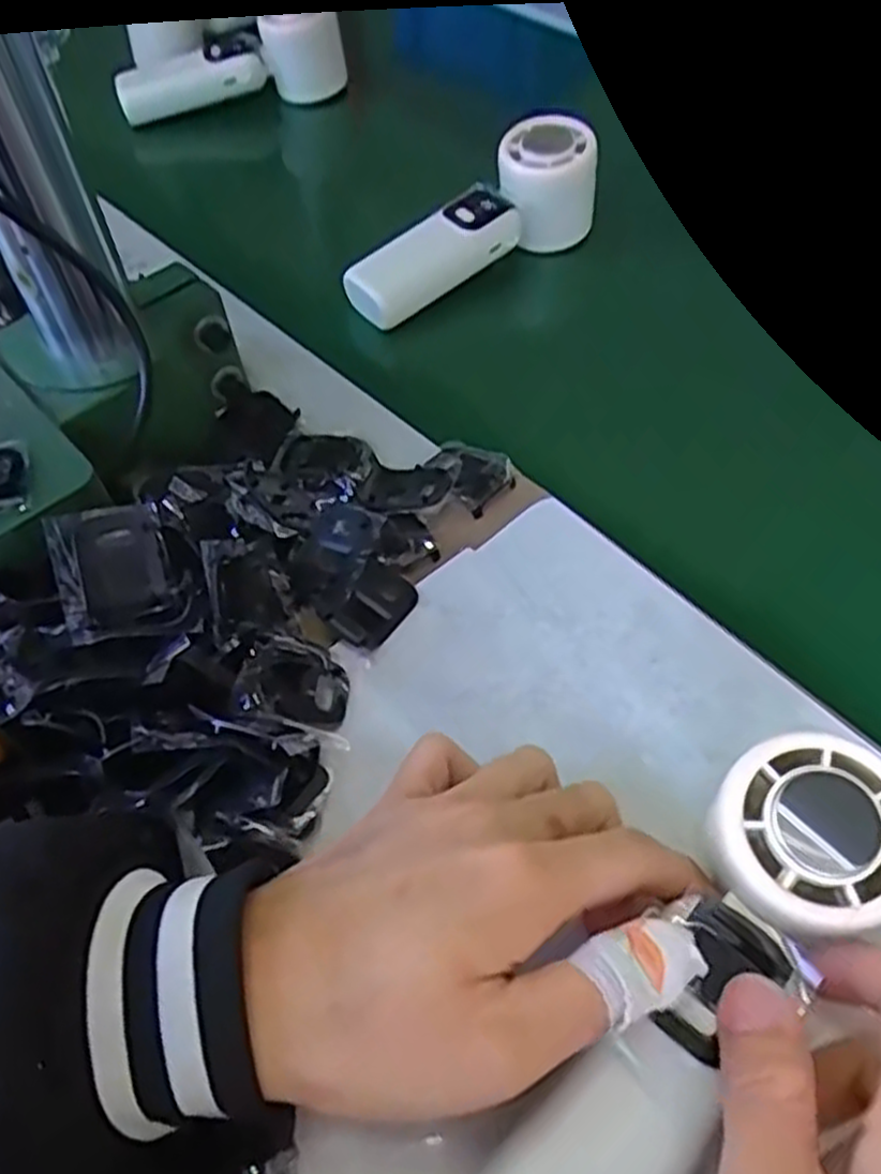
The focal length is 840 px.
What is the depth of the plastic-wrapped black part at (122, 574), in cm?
31.2
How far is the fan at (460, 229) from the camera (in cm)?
48.0
